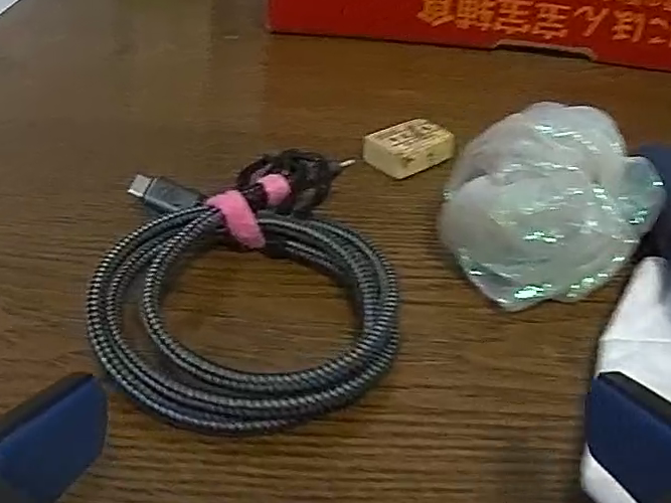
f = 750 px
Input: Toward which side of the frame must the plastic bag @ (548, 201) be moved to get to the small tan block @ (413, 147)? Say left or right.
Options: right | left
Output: left
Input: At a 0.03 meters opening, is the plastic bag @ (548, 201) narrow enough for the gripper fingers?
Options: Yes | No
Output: No
